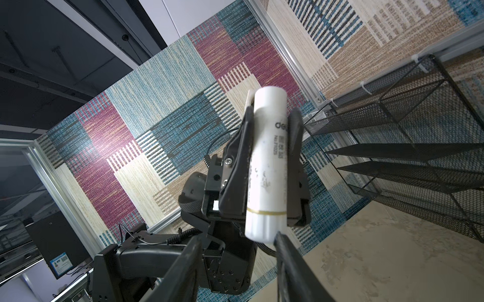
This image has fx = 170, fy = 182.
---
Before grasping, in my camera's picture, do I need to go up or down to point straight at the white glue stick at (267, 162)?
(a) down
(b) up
b

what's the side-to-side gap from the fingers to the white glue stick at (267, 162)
Right by 18 millimeters

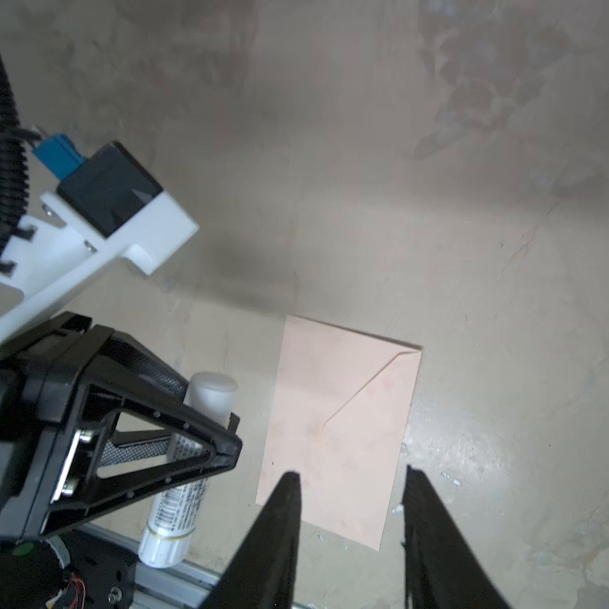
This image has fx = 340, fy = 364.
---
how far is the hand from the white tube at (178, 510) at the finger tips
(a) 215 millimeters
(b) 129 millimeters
b

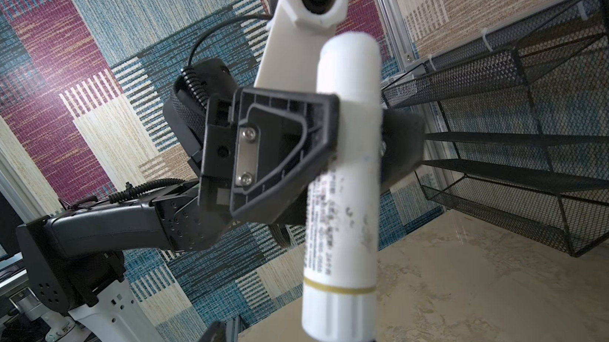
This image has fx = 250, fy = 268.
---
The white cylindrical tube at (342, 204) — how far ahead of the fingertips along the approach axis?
7 millimeters

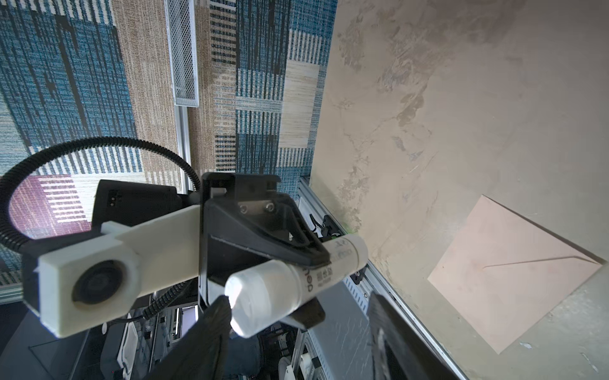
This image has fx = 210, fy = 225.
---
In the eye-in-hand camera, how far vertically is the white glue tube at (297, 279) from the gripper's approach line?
Up by 3 millimeters

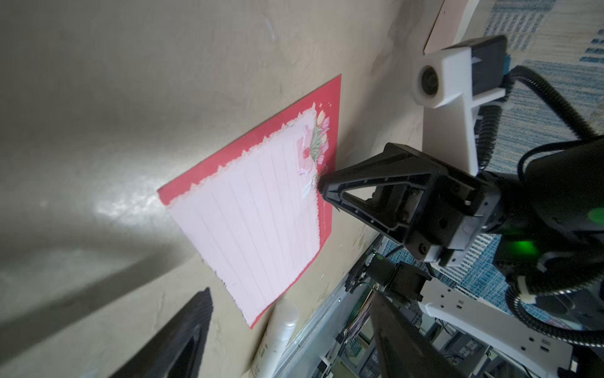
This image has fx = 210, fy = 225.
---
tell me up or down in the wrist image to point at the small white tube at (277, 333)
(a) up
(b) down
b

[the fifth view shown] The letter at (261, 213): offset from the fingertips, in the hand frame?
Left by 16 millimeters, up by 12 millimeters and forward by 50 millimeters

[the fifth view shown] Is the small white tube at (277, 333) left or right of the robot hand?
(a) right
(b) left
b

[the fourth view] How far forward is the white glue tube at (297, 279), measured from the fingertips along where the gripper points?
12 millimeters

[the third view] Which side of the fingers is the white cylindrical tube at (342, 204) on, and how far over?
Right by 19 millimeters

